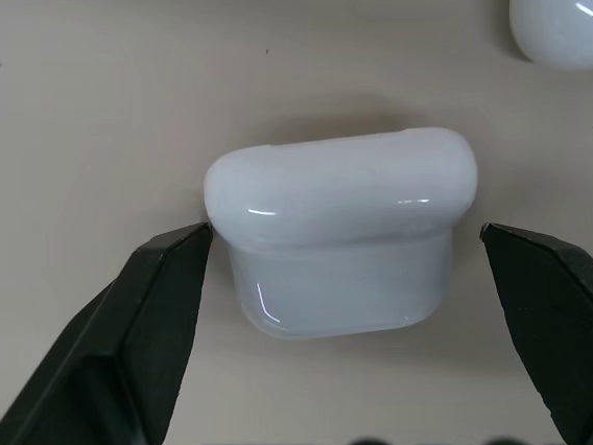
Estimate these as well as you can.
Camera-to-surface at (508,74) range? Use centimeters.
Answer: 8.3 centimeters.
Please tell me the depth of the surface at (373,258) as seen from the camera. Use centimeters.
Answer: 8.7 centimeters.
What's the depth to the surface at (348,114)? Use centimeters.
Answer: 8.9 centimeters.
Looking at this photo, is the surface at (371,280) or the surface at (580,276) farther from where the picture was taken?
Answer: The surface at (371,280).
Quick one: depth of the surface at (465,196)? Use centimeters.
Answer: 7.8 centimeters.
